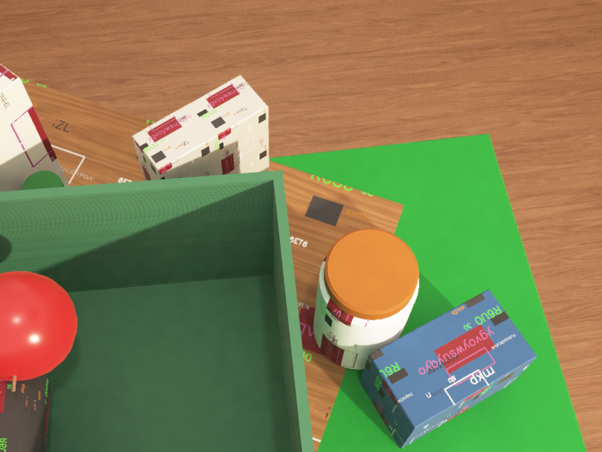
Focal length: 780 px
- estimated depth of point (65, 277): 0.661 meters
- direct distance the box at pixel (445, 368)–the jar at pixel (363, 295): 0.093 meters
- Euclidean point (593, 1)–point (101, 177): 1.775 meters
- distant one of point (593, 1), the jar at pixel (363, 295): Point (593, 1)
